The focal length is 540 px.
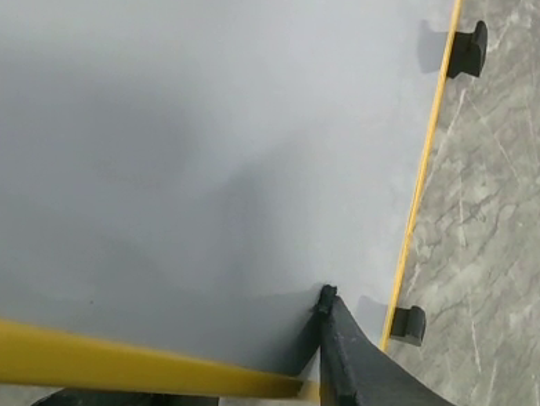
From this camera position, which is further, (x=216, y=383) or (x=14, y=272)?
(x=216, y=383)

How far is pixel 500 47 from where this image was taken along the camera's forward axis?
327 mm

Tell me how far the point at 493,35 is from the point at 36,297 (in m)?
0.318

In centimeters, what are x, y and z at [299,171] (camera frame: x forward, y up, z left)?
(14.6, 0.8, -0.8)

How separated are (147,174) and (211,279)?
0.028m

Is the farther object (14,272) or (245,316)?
(245,316)

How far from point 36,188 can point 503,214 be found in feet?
0.945

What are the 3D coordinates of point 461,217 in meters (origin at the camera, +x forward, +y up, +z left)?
(0.296, -0.008, -0.107)

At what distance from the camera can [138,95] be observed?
99mm

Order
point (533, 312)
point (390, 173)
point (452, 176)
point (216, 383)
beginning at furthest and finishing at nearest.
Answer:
1. point (533, 312)
2. point (452, 176)
3. point (390, 173)
4. point (216, 383)

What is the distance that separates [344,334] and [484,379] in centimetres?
22.2

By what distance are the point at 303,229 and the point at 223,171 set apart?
0.039m

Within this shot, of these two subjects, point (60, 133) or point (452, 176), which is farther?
point (452, 176)

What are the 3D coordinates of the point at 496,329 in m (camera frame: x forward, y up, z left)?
(0.300, -0.072, -0.130)

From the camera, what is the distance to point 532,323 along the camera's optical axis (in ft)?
1.037

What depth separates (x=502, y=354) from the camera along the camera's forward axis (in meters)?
0.301

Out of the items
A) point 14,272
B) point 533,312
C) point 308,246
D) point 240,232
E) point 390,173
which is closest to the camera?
point 14,272

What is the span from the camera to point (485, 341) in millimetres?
295

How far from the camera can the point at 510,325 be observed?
1.006 feet

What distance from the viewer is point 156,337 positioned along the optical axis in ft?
0.330

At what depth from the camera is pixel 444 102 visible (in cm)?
29.9

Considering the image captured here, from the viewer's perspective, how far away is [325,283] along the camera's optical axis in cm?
15.9

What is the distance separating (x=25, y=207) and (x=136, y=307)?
26 millimetres
